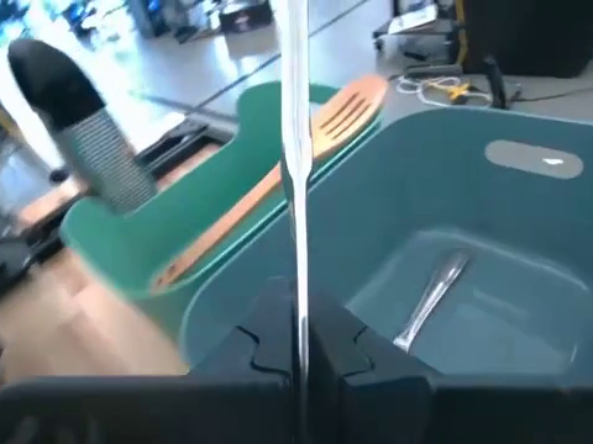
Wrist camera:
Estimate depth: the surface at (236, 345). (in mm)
That's 66 millimetres.

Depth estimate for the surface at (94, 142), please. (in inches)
Roughly 14.3 inches from the viewpoint.

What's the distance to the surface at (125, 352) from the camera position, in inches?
I'd say 14.1 inches.

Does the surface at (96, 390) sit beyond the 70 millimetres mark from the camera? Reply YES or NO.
NO

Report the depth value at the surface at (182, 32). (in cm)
Approximately 428.5 centimetres.

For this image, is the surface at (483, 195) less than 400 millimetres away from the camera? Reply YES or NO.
YES

